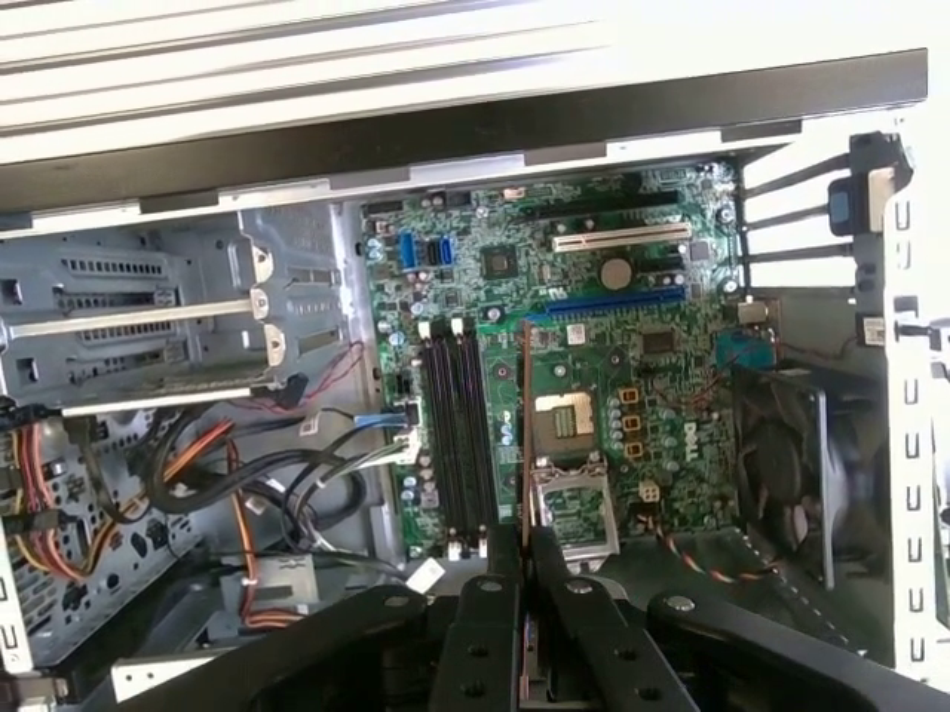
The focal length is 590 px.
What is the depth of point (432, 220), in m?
0.376
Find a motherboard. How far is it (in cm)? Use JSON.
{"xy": [595, 285], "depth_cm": 38.1}
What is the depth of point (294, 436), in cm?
40.0
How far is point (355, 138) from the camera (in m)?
0.222
